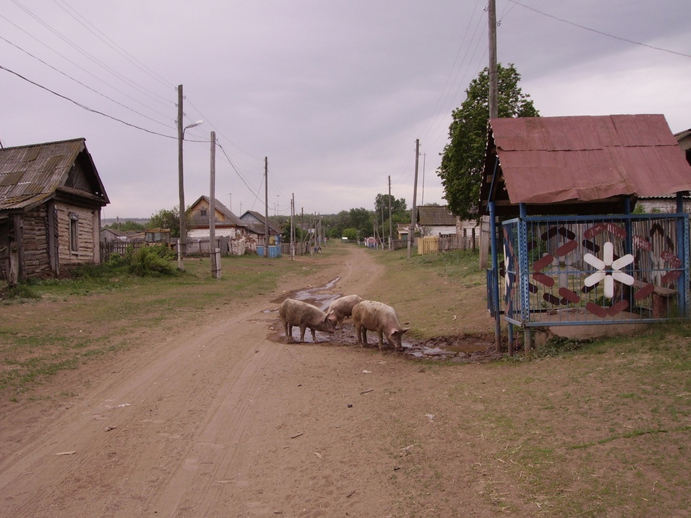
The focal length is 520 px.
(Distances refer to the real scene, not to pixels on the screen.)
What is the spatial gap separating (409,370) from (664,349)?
3.82 metres

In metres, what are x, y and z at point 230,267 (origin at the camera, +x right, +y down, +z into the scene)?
(-7.54, 0.57, 33.82)

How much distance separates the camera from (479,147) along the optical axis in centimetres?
2715

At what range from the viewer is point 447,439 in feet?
18.3

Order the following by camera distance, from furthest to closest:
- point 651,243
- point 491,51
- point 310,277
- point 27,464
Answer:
point 310,277
point 491,51
point 651,243
point 27,464

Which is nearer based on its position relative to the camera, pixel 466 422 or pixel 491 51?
pixel 466 422

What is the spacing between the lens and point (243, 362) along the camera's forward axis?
31.7 ft

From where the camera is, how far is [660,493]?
156 inches

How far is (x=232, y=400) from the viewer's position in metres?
7.34

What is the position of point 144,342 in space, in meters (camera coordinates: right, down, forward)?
(-4.49, 1.85, 11.52)

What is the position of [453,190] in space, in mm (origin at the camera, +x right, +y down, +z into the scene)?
(5988, -3801, 28749)

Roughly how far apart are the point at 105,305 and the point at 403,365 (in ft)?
35.7

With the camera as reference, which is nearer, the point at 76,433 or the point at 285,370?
the point at 76,433

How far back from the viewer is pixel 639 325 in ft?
28.2

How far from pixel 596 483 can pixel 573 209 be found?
24.1 ft

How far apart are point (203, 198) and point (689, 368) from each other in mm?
57131

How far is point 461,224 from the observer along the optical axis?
51831 millimetres

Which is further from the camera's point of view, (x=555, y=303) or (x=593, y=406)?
(x=555, y=303)

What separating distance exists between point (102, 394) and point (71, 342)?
401 centimetres

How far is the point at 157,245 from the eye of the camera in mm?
27014

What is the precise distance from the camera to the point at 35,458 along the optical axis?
548 centimetres

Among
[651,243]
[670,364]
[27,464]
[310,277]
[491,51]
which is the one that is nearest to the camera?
[27,464]

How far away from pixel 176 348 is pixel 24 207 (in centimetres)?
1143
